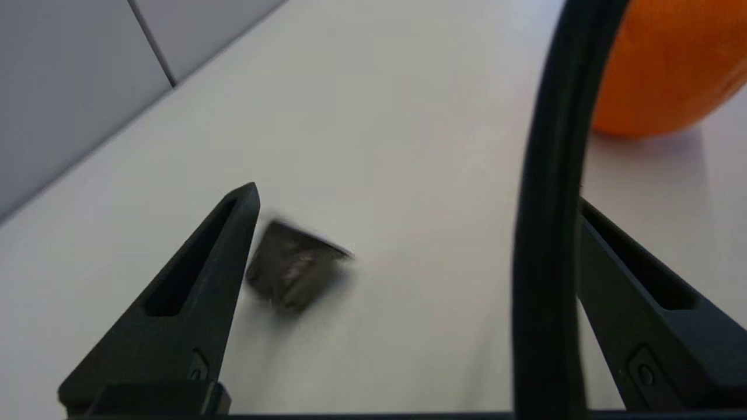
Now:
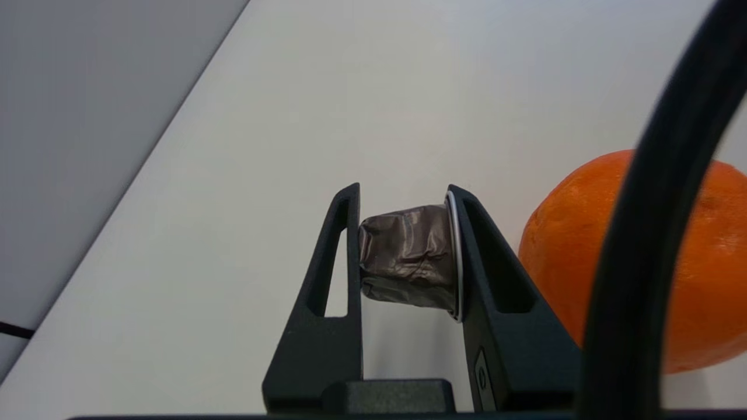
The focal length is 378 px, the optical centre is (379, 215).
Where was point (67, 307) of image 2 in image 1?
[194, 81]
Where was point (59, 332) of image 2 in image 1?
[186, 92]
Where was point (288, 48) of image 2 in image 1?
out of view
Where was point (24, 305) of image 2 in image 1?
[170, 63]
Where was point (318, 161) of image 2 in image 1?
[401, 27]
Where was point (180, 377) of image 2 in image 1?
[272, 123]
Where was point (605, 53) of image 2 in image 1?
out of view
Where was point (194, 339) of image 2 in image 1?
[286, 106]
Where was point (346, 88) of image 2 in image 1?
out of view
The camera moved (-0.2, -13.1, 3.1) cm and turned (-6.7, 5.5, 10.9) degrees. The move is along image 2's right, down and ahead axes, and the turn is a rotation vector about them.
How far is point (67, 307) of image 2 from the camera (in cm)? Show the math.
In image 1: (194, 81)
Lens distortion: small
Without the rotation = (194, 81) rotated by (6.7, -5.5, -10.9) degrees = (107, 65)
Disparity in y = 65 - 307 = -242 px
Pixels from centre = 65 - 215 = -150 px
Depth = (focal length * move down - pixels from centre * move ahead) / disparity = (378 * (-13.1) - (-150) * 3.1) / (-242) = (-4951.8 - (-465)) / (-242) = -4486.8 / (-242) = 18.5 cm
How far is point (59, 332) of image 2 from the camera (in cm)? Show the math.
In image 1: (186, 92)
Lens distortion: small
Without the rotation = (186, 92) rotated by (6.7, -5.5, -10.9) degrees = (101, 79)
Disparity in y = 79 - 332 = -253 px
Pixels from centre = 79 - 215 = -136 px
Depth = (focal length * move down - pixels from centre * move ahead) / disparity = (378 * (-13.1) - (-136) * 3.1) / (-253) = (-4951.8 - (-421.6)) / (-253) = -4530.2 / (-253) = 17.9 cm
